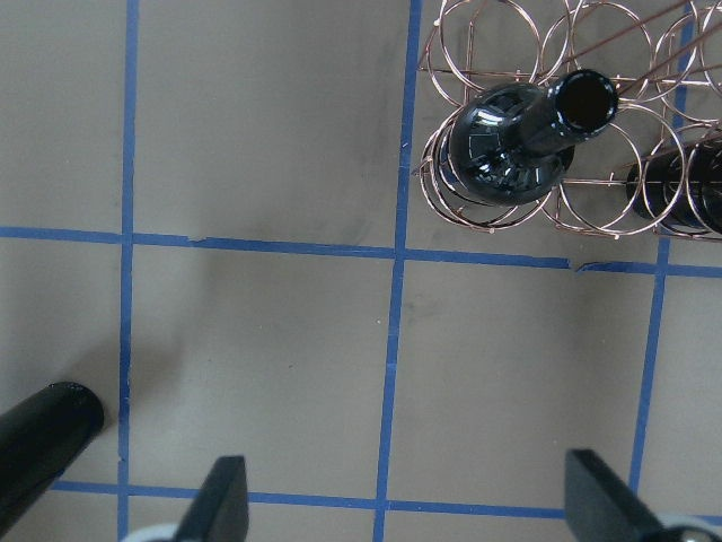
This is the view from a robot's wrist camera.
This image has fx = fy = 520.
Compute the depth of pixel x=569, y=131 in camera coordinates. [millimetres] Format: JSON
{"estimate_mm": 210}
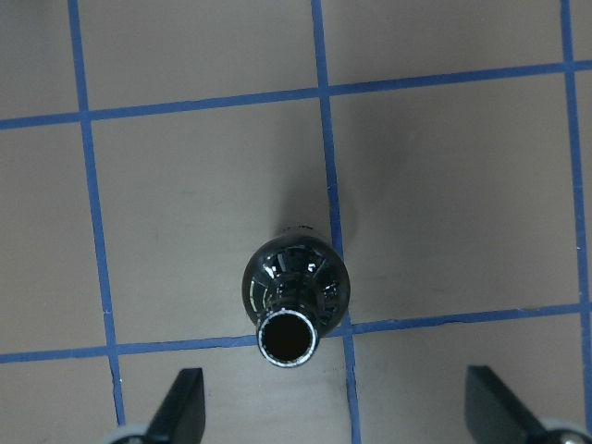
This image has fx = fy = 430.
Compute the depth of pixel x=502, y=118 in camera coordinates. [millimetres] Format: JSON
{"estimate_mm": 422}
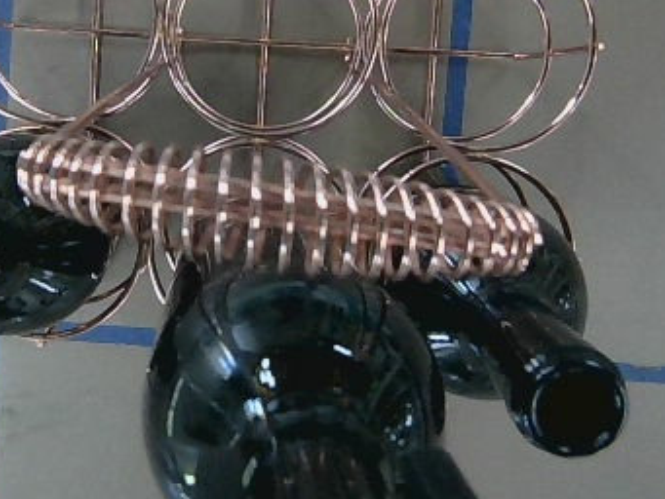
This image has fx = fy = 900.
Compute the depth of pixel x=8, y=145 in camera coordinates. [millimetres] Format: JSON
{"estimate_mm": 302}
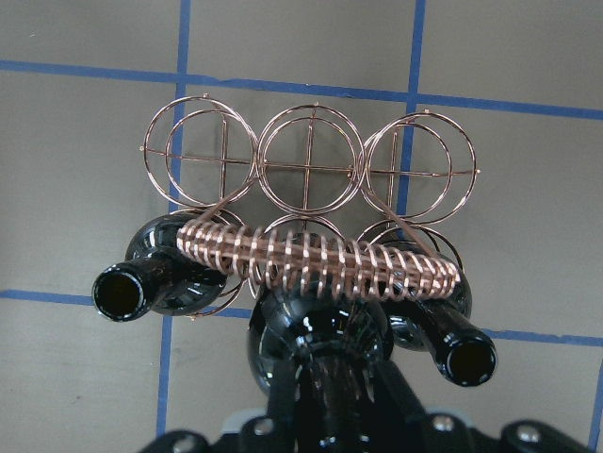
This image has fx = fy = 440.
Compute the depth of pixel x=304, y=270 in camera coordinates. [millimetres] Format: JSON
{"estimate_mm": 132}
